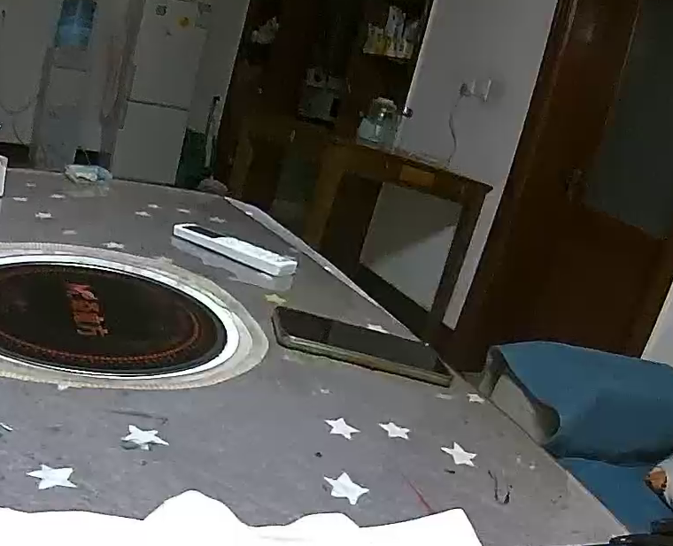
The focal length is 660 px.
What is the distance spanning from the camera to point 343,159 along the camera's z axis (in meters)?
2.335

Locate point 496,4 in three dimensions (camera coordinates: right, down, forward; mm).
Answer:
(743, -1222, 2728)

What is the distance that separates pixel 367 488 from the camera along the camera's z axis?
14.75 inches

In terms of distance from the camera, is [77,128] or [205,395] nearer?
[205,395]

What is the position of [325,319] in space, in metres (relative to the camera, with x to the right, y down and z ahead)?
(-0.011, 0.044, 0.621)

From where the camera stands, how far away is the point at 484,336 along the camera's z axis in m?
2.648

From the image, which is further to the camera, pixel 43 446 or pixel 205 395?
pixel 205 395

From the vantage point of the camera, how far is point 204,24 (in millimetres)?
4421

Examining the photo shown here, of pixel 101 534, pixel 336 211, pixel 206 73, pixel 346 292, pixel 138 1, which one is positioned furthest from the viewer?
pixel 206 73

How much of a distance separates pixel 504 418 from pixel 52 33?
4.667 meters

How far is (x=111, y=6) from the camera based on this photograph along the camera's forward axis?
14.413 ft

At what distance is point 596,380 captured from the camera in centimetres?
130.7

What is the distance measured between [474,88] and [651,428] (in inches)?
72.45

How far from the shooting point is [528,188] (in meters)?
2.499

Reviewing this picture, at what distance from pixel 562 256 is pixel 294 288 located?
1.957 meters

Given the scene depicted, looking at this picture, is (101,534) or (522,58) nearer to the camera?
(101,534)

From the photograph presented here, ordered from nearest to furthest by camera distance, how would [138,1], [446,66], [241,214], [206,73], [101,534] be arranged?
[101,534] → [241,214] → [446,66] → [138,1] → [206,73]

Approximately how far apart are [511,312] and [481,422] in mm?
2190

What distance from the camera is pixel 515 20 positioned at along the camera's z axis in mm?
2621

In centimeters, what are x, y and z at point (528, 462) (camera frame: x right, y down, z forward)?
(15.5, 14.0, 48.9)

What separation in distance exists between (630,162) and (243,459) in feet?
7.459

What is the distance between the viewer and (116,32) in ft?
14.625

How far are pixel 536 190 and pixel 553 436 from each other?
149.1cm
